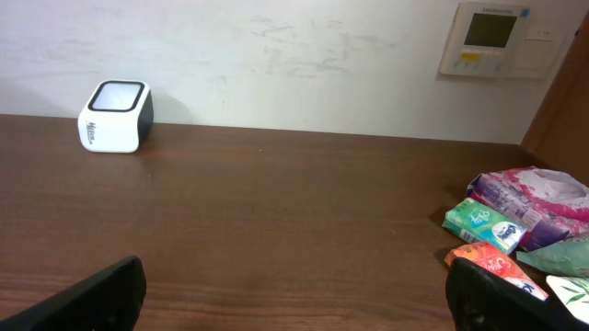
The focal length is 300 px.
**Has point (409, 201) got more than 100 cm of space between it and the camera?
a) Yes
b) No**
b

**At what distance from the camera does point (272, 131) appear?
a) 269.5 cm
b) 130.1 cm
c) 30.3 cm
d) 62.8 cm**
d

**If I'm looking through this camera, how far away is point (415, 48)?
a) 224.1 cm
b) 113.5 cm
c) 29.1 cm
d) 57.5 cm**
d

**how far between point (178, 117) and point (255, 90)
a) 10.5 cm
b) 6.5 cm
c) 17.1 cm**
c

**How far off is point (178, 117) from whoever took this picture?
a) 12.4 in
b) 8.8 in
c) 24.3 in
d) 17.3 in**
c

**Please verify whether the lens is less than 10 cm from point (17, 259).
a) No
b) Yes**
a

